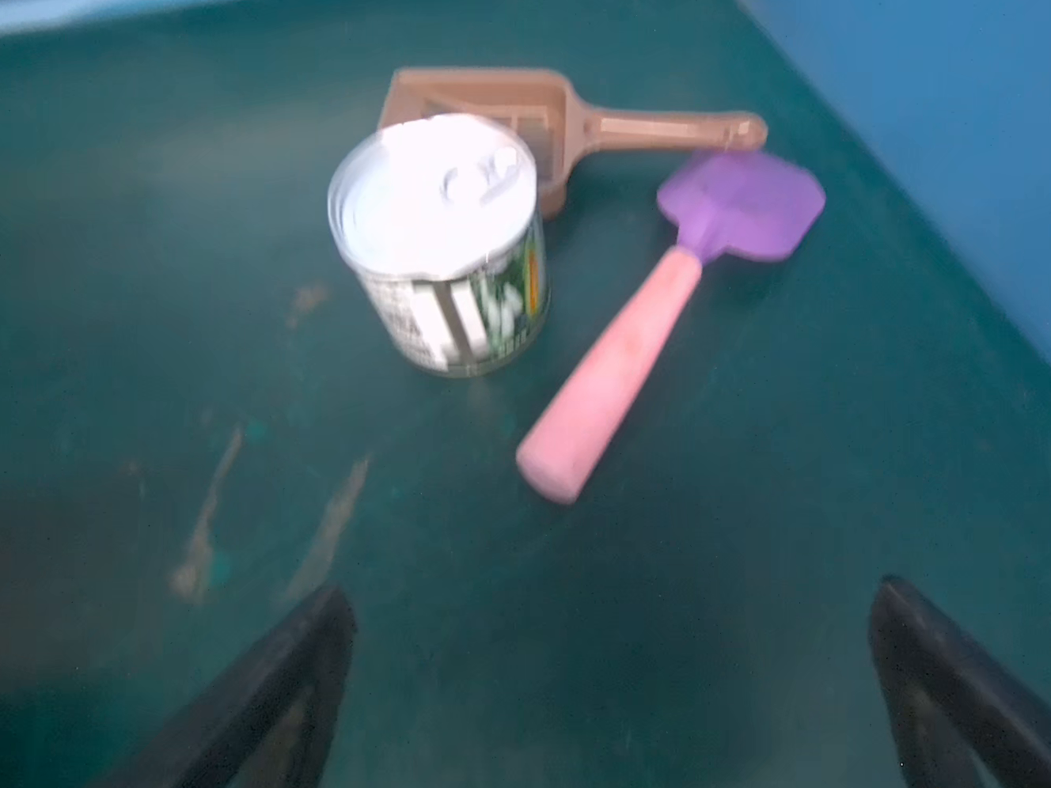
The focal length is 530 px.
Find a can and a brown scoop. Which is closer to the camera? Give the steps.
Can: pixel (432, 191), depth ~ 20.3 cm
Brown scoop: pixel (533, 101), depth ~ 30.1 cm
Depths: 20.3 < 30.1
Closer to the camera: can
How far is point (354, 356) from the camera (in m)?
0.23
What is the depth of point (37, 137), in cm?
30.7
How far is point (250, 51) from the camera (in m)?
0.36
